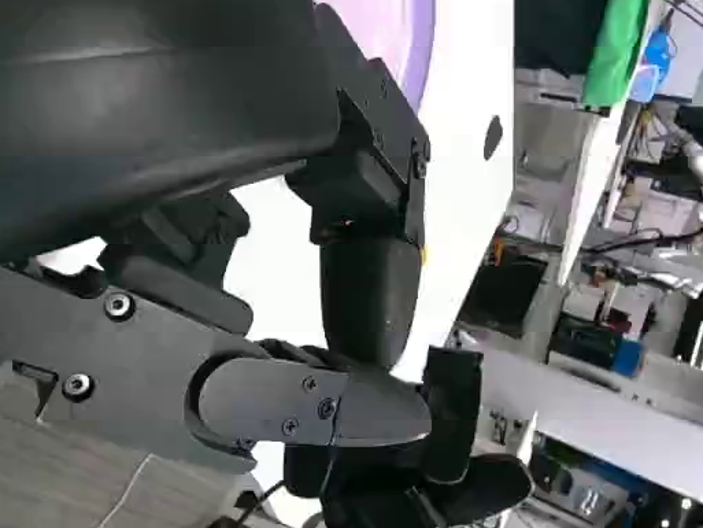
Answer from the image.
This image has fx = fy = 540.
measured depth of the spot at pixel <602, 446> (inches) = 115.8
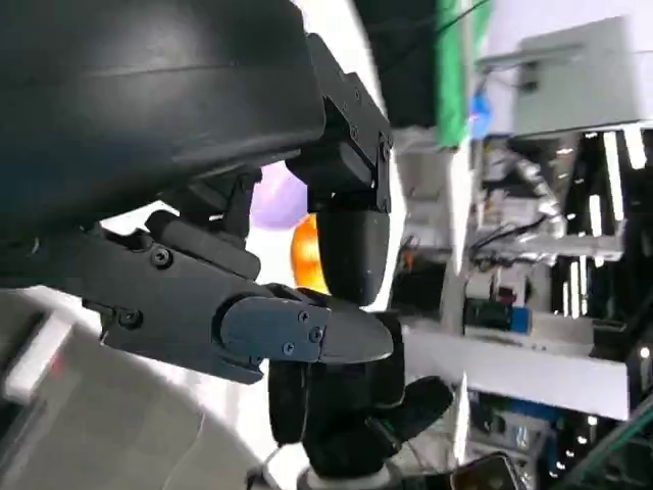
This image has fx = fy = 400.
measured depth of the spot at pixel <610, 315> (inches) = 172.1
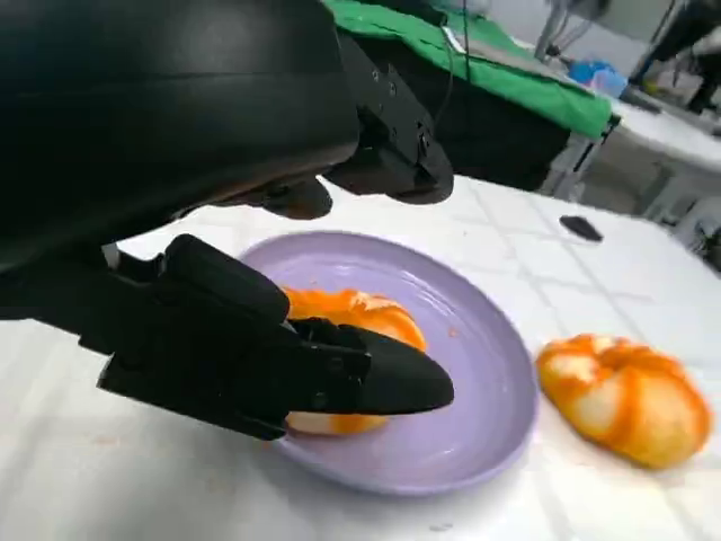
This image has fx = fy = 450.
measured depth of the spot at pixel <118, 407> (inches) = 8.0
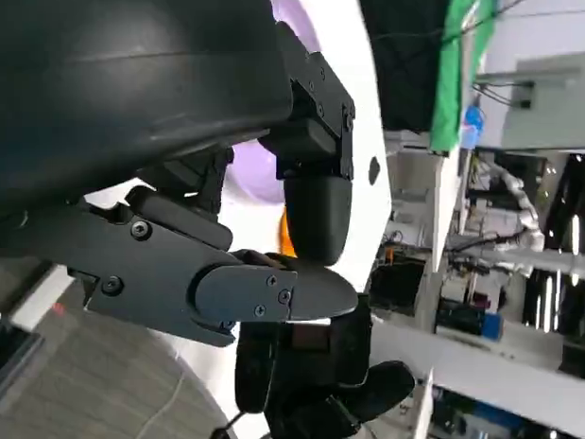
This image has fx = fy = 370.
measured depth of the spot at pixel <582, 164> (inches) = 151.7
